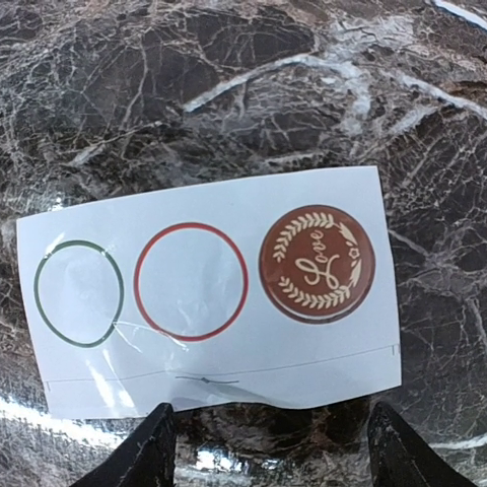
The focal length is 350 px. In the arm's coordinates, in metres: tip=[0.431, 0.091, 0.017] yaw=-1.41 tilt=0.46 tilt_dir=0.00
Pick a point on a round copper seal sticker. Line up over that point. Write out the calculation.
Round copper seal sticker: at (316, 261)
Going straight down, the gripper lands at: (271, 415)
Error right in the image ~ 0.013 m
Error up in the image ~ 0.048 m
Image right, in the arm's axes = (cos(yaw), sin(yaw)) = (cos(-1.41), sin(-1.41)) = (0.160, -0.987)
Image up, in the arm's axes = (-sin(yaw), cos(yaw)) = (0.987, 0.160)
Move = error right * image right + error up * image up = 0.013 * (0.160, -0.987) + 0.048 * (0.987, 0.160) = (0.049, -0.005) m
New position = tip + move = (0.431, 0.091) + (0.049, -0.005) = (0.480, 0.086) m
Distance to move = sqrt(0.049**2 + (-0.005)**2) = 0.049 m
Lined up already (within 0.02 m)? 0.049 >= 0.02, so no
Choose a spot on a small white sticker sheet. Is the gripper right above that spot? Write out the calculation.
Small white sticker sheet: at (246, 289)
Going straight down, the gripper lands at: (271, 415)
Error right in the image ~ -0.007 m
Error up in the image ~ 0.040 m
Image right, in the arm's axes = (cos(yaw), sin(yaw)) = (cos(-1.41), sin(-1.41)) = (0.160, -0.987)
Image up, in the arm's axes = (-sin(yaw), cos(yaw)) = (0.987, 0.160)
Move = error right * image right + error up * image up = -0.007 * (0.160, -0.987) + 0.040 * (0.987, 0.160) = (0.038, 0.013) m
New position = tip + move = (0.431, 0.091) + (0.038, 0.013) = (0.469, 0.104) m
Distance to move = sqrt(0.038**2 + 0.013**2) = 0.040 m
Lined up (within 0.02 m)? 0.040 >= 0.02, so no
